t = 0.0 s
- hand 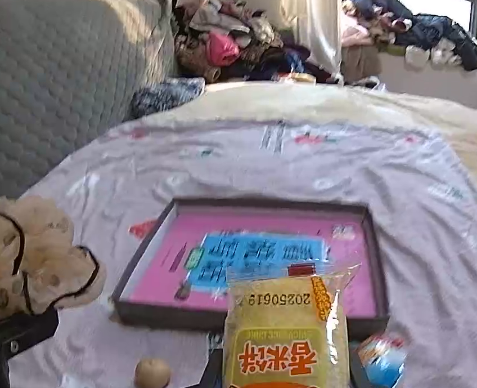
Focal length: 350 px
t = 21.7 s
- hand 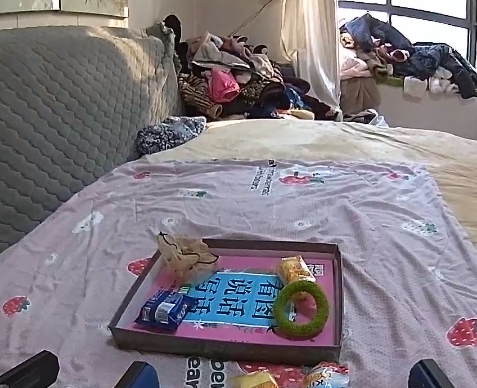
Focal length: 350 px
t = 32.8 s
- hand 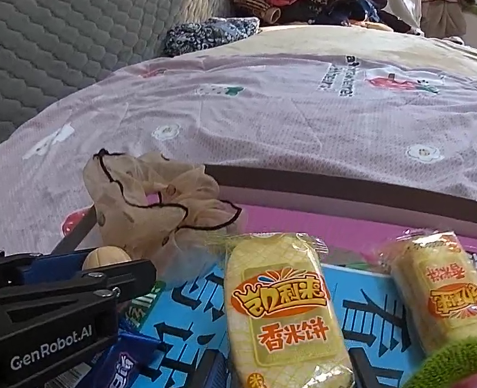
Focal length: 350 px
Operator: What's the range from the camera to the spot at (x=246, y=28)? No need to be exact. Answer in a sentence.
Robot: It's 1.2 m away.
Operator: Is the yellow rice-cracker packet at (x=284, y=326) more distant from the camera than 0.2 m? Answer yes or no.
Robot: No
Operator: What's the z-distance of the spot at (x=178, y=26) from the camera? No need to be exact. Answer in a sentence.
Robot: It's roughly 1.1 m from the lens.
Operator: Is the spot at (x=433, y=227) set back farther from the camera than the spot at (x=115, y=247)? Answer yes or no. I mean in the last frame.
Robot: Yes
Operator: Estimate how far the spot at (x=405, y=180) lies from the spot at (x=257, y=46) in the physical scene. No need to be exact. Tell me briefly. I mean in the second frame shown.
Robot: Best guess: 2.1 m.
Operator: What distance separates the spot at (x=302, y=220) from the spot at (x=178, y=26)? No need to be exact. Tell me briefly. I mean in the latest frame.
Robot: Estimated: 1.1 m.
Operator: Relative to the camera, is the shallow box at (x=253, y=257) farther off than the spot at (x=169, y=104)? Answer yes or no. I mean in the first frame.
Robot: No
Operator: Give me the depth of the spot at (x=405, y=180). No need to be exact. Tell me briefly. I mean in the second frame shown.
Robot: About 0.9 m from the camera.
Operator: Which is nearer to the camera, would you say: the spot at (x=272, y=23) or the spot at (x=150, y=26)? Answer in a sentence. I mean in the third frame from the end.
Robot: The spot at (x=150, y=26) sits closer.
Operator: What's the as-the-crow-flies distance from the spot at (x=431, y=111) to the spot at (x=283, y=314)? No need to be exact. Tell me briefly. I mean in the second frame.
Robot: Close to 2.8 m.
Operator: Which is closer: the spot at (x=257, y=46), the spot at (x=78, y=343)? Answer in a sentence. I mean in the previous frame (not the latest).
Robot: The spot at (x=78, y=343) is closer to the camera.
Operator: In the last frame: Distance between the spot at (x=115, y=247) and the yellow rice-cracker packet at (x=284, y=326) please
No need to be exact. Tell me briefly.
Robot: Close to 0.1 m.
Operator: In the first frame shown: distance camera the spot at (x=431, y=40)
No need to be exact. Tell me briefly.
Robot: Close to 2.3 m.
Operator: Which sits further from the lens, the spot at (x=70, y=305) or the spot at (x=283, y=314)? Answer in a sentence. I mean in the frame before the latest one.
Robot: The spot at (x=70, y=305) is farther.
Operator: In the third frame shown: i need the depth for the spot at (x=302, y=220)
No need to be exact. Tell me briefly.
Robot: Somewhere near 0.2 m.
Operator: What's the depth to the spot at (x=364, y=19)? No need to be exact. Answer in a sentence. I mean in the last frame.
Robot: Its depth is about 1.5 m.
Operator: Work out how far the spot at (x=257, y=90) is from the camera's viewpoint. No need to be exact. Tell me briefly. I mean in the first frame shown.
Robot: 1.5 m or so.
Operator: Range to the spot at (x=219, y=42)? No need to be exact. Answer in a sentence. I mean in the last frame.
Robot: It's 1.0 m away.
